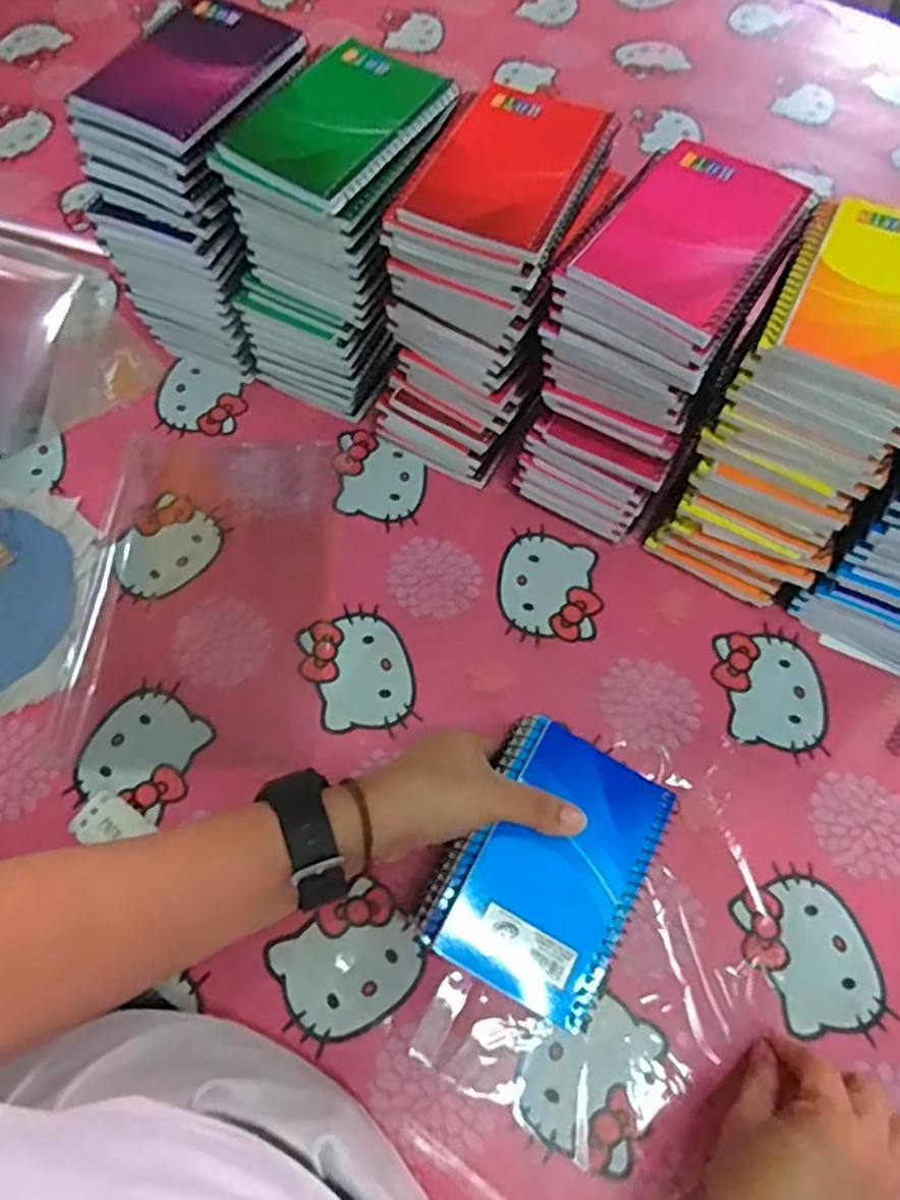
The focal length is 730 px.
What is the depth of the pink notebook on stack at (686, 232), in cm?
39.8
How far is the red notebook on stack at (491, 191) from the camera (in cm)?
41.7
